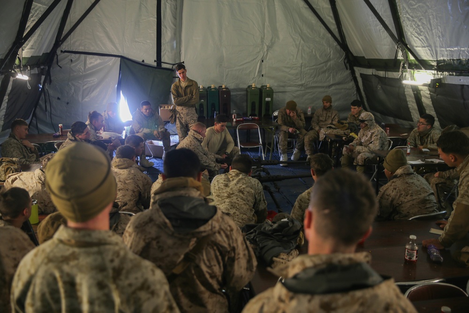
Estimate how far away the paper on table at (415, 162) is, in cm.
523.4
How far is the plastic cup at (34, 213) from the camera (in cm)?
318.8
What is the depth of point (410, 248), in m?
2.64
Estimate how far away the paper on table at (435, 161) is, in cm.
531.2
